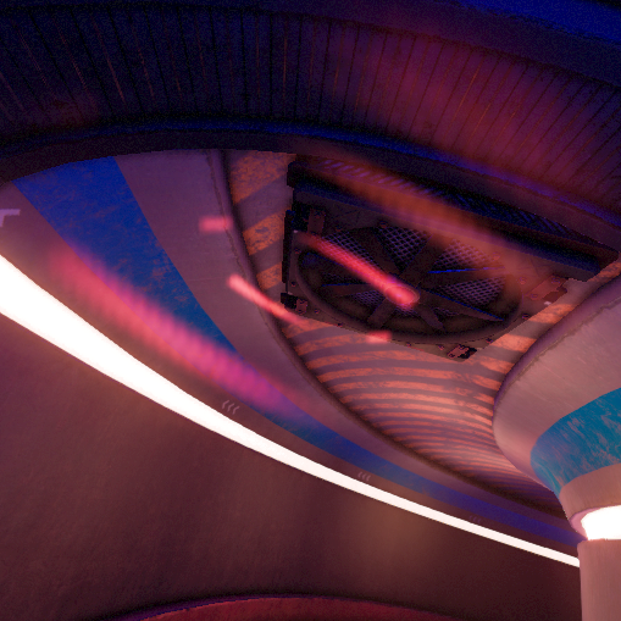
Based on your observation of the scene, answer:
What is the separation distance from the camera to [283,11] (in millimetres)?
4321

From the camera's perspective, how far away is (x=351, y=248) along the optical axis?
897 cm

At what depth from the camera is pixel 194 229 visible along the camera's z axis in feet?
28.3

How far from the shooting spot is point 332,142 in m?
6.01

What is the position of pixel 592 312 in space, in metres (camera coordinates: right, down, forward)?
(5.76, 0.02, 8.03)

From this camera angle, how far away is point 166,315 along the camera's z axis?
11.4m

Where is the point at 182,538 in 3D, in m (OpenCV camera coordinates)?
(-5.20, 9.17, 16.33)

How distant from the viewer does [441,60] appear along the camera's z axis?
488cm

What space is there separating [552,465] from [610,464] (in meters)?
4.84

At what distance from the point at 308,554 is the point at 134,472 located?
16.6 metres

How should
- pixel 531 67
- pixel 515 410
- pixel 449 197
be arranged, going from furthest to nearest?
pixel 515 410 → pixel 449 197 → pixel 531 67

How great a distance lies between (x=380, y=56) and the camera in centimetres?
498

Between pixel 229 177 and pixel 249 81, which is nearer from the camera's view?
pixel 249 81

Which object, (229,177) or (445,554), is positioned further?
(445,554)

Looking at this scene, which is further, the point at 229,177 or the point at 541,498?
the point at 541,498

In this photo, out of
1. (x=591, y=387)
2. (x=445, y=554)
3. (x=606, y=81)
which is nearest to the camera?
(x=606, y=81)

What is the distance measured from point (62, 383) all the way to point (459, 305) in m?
9.55

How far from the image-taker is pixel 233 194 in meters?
8.44

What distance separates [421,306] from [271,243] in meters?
4.22

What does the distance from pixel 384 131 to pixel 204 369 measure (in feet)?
37.2

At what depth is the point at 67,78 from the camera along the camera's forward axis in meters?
4.96

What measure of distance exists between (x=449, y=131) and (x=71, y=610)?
1536cm

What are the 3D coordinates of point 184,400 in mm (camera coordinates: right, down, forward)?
(-4972, 3511, 15616)
